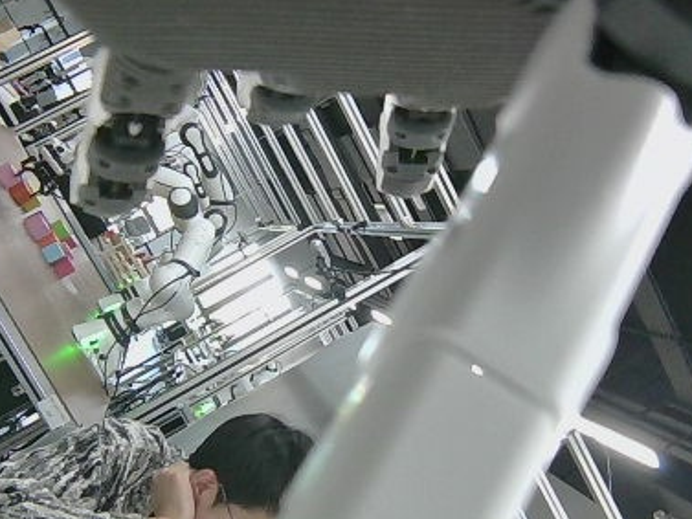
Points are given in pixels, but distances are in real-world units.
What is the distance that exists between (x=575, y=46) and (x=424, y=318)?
0.030 meters

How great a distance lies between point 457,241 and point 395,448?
0.022m

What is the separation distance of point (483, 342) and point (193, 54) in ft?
0.170

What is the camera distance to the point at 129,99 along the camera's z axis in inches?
5.94

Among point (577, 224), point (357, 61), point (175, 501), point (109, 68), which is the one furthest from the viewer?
point (175, 501)

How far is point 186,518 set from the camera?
1.221 metres

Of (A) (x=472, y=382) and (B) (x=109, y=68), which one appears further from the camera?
(B) (x=109, y=68)

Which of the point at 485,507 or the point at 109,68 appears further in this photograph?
the point at 109,68

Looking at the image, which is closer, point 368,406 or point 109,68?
point 368,406

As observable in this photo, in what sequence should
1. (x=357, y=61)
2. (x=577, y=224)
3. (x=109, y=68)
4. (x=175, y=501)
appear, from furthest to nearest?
(x=175, y=501) > (x=109, y=68) > (x=357, y=61) > (x=577, y=224)

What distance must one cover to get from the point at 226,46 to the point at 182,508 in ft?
3.948

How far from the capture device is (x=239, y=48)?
0.105 m

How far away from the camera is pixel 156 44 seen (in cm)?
10.5

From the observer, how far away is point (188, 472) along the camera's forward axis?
1.251 meters

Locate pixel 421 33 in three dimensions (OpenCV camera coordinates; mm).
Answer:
(9, -26, 99)

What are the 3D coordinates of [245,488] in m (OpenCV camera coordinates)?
(-0.146, 0.333, 1.215)

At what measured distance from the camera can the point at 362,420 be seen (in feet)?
0.286

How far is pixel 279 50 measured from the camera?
0.104m

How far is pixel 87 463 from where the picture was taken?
121.1 cm

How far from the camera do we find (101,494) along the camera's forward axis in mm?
1210

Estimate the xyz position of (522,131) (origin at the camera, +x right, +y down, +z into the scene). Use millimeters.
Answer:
(18, -13, 86)
